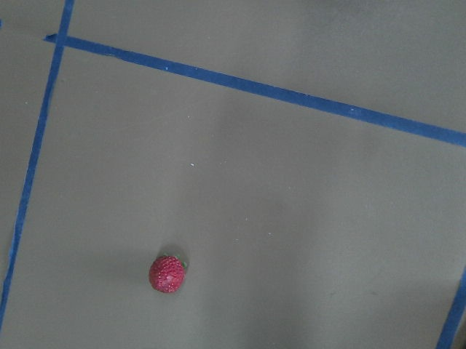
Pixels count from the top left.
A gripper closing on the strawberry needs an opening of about 3.0 cm.
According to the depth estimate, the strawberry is 28.6 cm from the camera.
